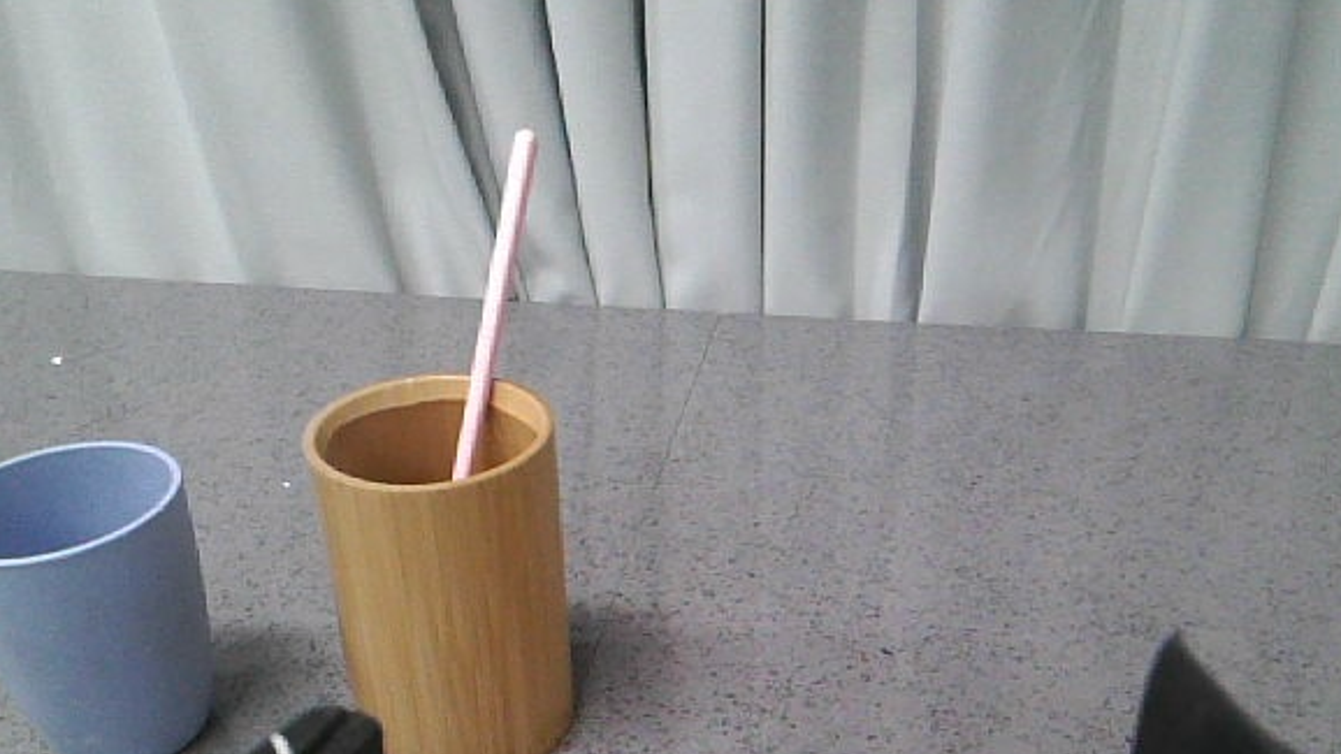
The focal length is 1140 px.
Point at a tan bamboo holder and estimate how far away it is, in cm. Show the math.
Position in the image: (448, 569)
Edge pixels: (336, 591), (563, 574)
Span in the image = sqrt((563 - 336)^2 + (591 - 574)^2) = 228 px
Real span: about 7.6 cm
Depth = focal length * real span / span in the image = 1140 * 7.6 / 228 = 38.0 cm
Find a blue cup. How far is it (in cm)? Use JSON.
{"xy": [103, 662], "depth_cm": 39.0}
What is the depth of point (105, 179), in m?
0.832
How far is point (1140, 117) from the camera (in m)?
0.722
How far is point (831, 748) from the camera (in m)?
0.437
